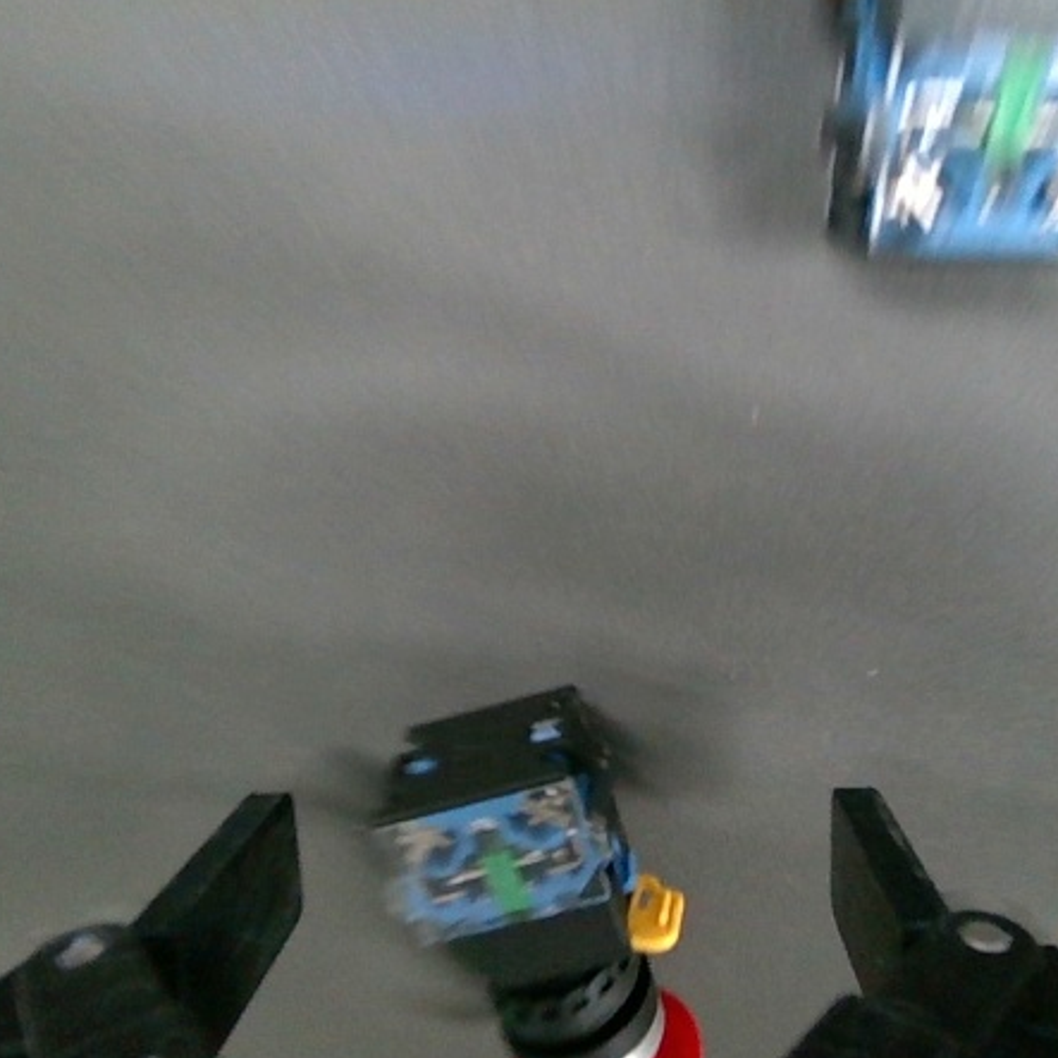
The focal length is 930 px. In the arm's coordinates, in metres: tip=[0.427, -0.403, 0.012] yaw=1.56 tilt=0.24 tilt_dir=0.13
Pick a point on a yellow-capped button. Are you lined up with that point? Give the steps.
Yellow-capped button: at (657, 908)
Spot straight below the gripper: (567, 852)
Gap right in the image ≈ 0.016 m
Gap up in the image ≈ -0.019 m
Image right, in the arm's axes = (cos(yaw), sin(yaw)) = (cos(1.56), sin(1.56)) = (0.011, 1.000)
Image up, in the arm's axes = (-sin(yaw), cos(yaw)) = (-1.000, 0.011)
Move = gap right · image right + gap up · image up = 0.016 · (0.011, 1.000) + (-0.019) · (-1.000, 0.011) = (0.019, 0.016) m
Goal = tip + move = (0.427, -0.403) + (0.019, 0.016) = (0.446, -0.387) m
Distance to move = √(0.019² + 0.016²) = 0.025 m
Lined up (within 0.02 m)? 0.025 ≥ 0.02, so no
